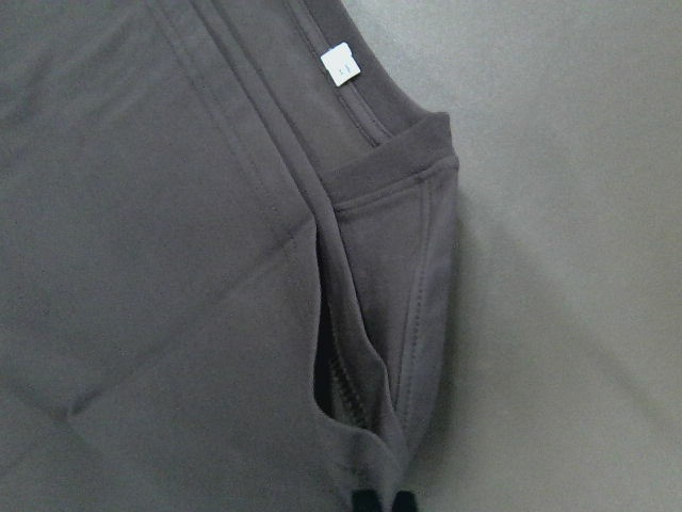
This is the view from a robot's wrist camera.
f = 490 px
Of the spot at pixel 666,27 and the spot at pixel 131,73, the camera is closer to the spot at pixel 666,27.
The spot at pixel 610,410 is at a depth of 195 millimeters.
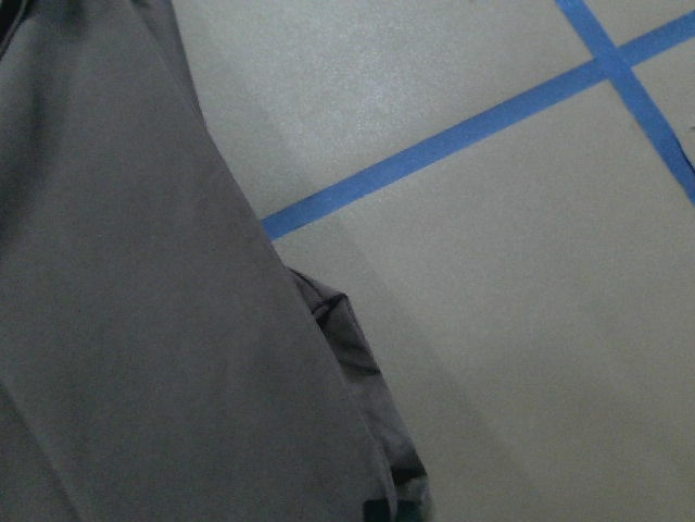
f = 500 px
The spot at pixel 483,357 is at a depth of 181 millimeters.
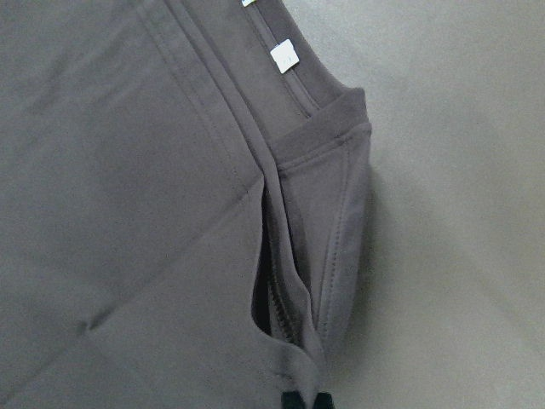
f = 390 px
The spot at pixel 279,362 is at a depth of 186 millimeters.
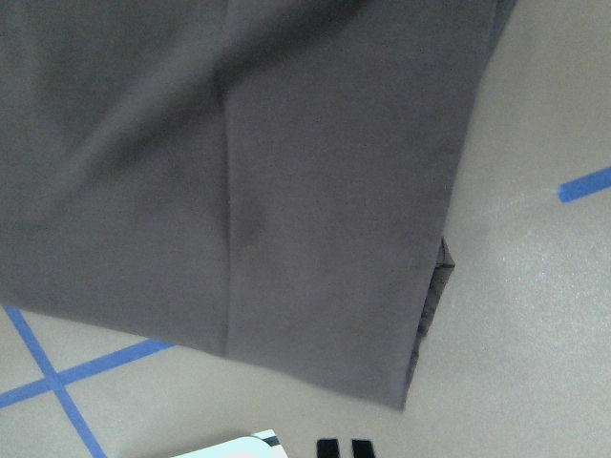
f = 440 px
The spot at pixel 564,47 is at a depth of 212 millimeters.
